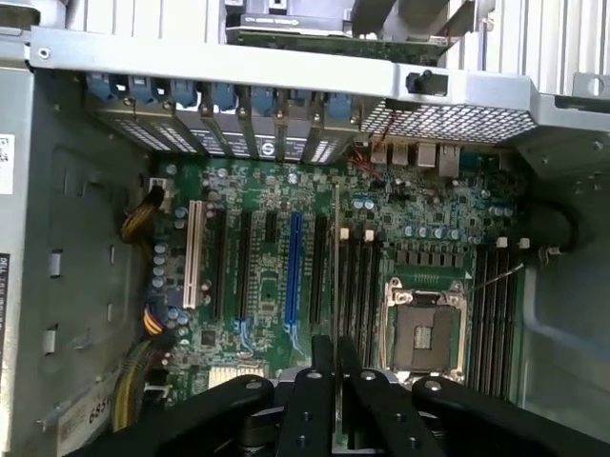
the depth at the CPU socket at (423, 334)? 0.324 m from the camera.
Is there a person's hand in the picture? No, there isn't a hand in view.
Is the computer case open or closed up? The case is open, with its insides exposed.
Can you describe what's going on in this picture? A black gripper reaches in from the bottom edge over the inside of a metal computer case. A green circuit board fills the middle, with rows of long slots, a square processor area on the right and bundles of cables on the left.
